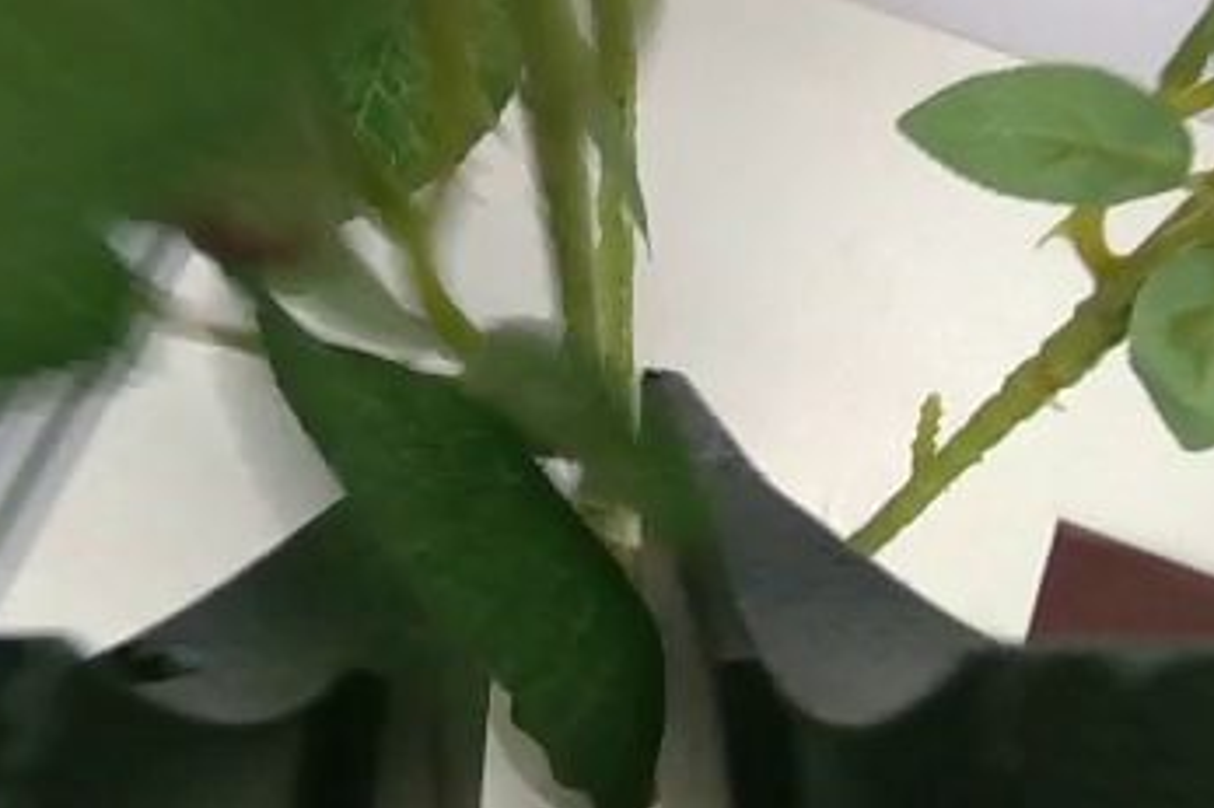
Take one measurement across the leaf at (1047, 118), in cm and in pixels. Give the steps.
Actual span ≈ 1.6 cm
Opposite edges: (1040, 201), (1052, 65)
Apparent span = √((1052 − 1040)² + (201 − 65)²) = 137 px
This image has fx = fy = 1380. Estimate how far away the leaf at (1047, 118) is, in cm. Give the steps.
Depth = focal length × actual span / apparent span = 1380 × 1.6 / 137 = 16.1 cm
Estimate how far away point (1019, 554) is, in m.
0.502
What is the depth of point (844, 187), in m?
0.563
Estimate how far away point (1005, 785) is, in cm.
4.3
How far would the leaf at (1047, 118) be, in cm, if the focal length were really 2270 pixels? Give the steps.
Depth = focal length × actual span / apparent span = 2270 × 1.6 / 137 = 26.5 cm
